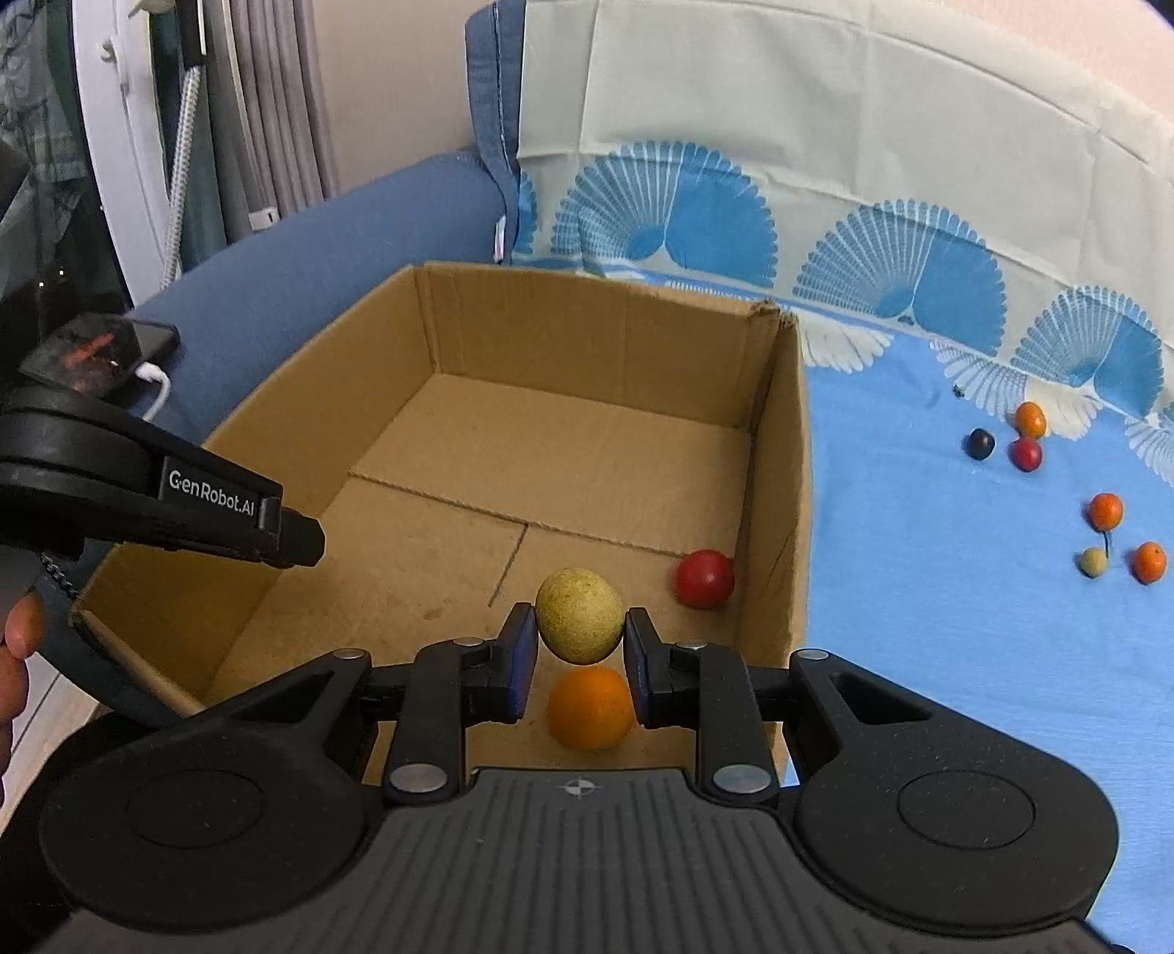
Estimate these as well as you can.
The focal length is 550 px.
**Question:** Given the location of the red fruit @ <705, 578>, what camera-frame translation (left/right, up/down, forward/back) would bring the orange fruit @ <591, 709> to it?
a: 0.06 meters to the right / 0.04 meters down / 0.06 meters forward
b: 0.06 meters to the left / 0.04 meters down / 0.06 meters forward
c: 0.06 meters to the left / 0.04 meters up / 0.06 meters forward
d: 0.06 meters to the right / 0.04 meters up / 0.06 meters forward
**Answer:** d

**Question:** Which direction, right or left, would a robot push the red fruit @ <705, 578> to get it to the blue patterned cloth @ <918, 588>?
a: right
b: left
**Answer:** a

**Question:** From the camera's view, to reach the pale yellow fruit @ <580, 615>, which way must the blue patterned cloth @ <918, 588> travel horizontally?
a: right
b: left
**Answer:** b

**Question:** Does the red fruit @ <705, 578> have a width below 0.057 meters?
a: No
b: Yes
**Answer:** b

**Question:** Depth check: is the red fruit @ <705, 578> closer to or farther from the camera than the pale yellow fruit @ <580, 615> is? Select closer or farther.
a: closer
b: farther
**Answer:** b

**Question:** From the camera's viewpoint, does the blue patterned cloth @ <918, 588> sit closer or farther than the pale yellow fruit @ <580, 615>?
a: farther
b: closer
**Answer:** a

